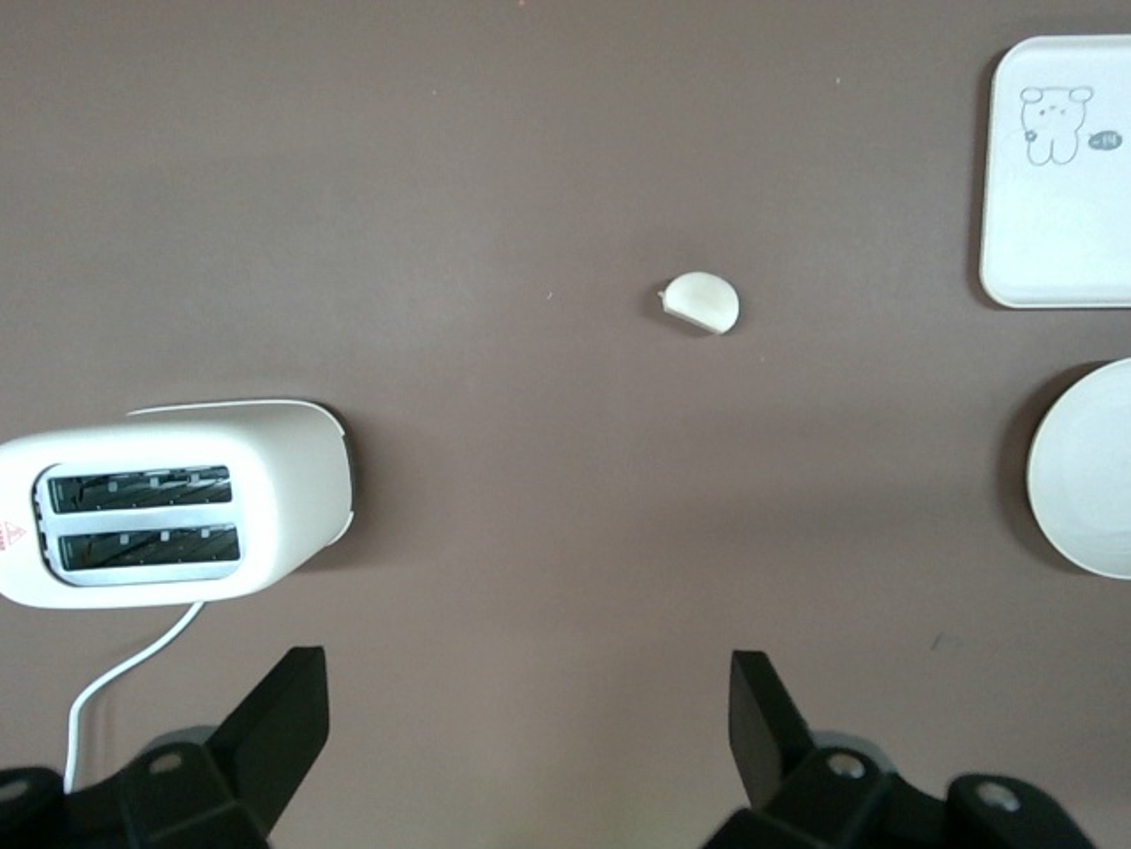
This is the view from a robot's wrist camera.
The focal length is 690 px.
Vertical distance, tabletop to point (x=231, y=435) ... 6.1 in
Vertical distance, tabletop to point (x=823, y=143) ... 0.0 in
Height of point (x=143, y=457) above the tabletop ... 5.8 in
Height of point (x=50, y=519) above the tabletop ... 5.8 in
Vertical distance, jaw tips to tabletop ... 18.3 in
